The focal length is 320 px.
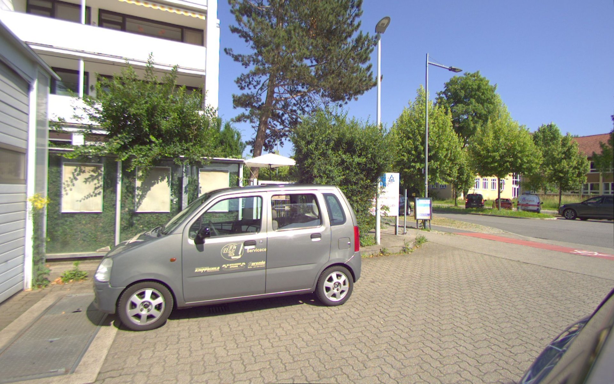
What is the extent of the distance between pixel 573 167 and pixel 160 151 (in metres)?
32.3

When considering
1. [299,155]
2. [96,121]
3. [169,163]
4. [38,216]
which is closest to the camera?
[38,216]

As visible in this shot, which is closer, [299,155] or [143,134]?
[143,134]

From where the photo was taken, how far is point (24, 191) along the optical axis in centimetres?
466

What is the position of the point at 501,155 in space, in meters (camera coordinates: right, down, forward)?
(15.30, -2.47, 24.44)

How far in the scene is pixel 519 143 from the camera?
22.5 meters

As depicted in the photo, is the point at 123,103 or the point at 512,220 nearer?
the point at 123,103

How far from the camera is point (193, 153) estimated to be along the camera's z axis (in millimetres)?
6333

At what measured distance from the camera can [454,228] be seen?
1494 centimetres

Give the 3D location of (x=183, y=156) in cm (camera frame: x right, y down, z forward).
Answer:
(-236, -61, 626)

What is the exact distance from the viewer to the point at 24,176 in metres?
4.68

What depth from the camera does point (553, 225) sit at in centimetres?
1754

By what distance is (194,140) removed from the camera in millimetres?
6543

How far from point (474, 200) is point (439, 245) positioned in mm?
28527

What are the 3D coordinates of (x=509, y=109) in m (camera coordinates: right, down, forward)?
(15.89, -5.79, 24.37)

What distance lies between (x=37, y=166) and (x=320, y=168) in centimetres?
511

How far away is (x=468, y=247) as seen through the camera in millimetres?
8606

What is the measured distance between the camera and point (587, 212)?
21.3 m

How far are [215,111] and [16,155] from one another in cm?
334

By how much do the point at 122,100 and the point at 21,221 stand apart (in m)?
2.33

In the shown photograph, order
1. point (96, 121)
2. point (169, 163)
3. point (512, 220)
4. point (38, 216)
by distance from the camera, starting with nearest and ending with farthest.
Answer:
point (38, 216) → point (96, 121) → point (169, 163) → point (512, 220)

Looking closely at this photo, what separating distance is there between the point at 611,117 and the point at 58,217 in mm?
51666

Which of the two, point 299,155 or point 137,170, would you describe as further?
point 299,155
